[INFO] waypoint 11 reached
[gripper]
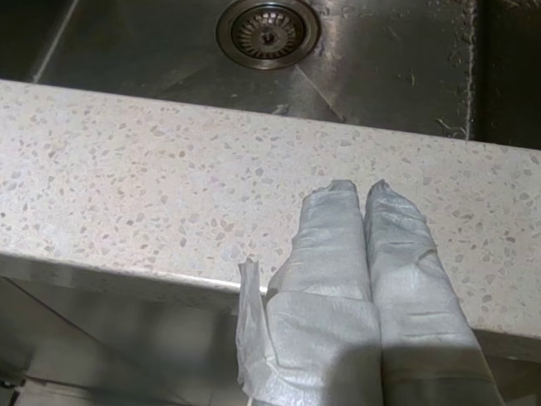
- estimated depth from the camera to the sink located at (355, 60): 59 cm
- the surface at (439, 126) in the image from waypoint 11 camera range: 53 cm
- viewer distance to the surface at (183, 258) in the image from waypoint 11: 25 cm
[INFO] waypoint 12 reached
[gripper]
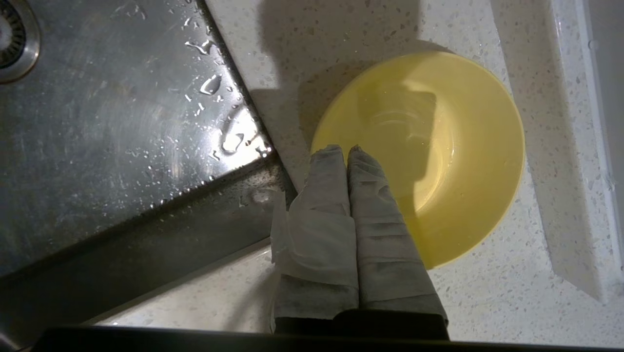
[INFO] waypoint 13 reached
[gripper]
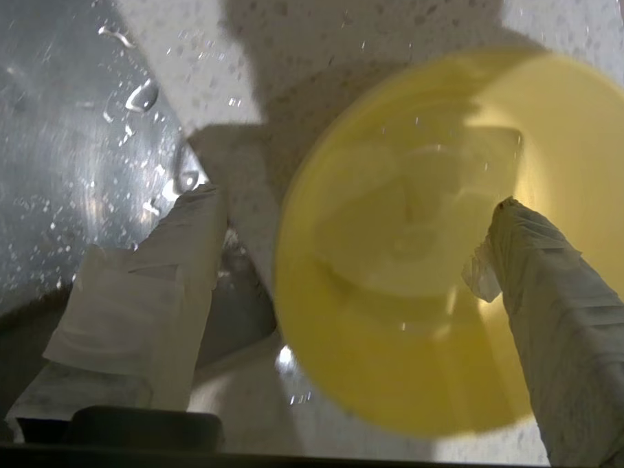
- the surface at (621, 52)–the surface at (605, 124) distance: 5 cm
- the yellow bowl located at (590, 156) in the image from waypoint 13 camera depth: 14 cm
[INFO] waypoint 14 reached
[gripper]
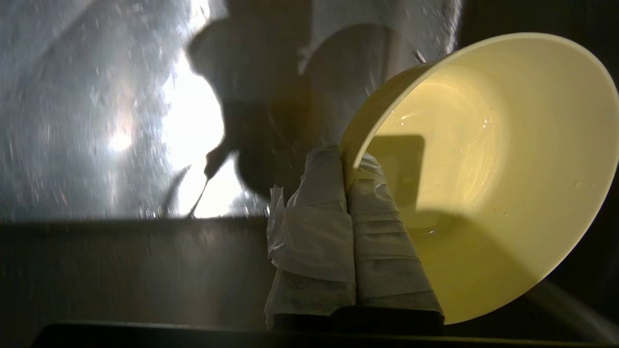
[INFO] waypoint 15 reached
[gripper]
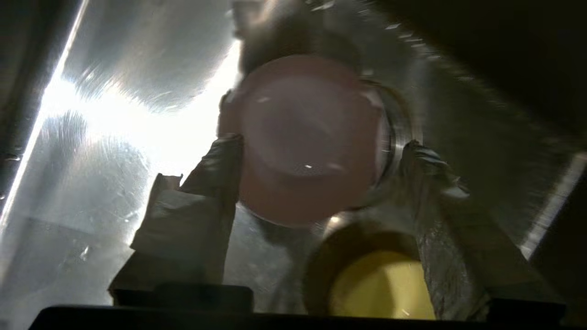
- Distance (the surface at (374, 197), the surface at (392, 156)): 4 cm
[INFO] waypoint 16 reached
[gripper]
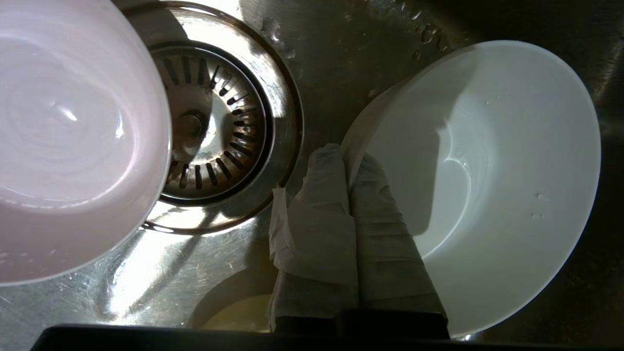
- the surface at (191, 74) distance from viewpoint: 17 cm
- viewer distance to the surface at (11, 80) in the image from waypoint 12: 37 cm
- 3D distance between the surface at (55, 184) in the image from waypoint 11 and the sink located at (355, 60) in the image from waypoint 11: 40 cm
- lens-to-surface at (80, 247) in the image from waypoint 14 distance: 27 cm
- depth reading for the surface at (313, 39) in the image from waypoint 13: 15 cm
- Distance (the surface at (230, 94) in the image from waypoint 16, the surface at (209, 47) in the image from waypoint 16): 3 cm
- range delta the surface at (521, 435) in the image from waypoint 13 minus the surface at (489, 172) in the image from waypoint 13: 5 cm
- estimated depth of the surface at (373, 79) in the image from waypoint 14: 31 cm
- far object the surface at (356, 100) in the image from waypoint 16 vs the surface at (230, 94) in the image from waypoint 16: the surface at (356, 100) in the image from waypoint 16
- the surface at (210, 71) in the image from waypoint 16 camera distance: 17 cm
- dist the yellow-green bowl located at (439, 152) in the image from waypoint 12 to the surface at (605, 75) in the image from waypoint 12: 9 cm
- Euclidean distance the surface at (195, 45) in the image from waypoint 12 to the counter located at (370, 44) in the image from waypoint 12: 27 cm
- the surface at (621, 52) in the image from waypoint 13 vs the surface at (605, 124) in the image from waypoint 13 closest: the surface at (605, 124) in the image from waypoint 13
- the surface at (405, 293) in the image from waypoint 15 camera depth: 29 cm
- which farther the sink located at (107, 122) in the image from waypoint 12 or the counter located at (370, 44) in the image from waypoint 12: the sink
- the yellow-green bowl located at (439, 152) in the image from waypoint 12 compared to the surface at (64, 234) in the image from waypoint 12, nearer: the yellow-green bowl located at (439, 152) in the image from waypoint 12
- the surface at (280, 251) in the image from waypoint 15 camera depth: 28 cm
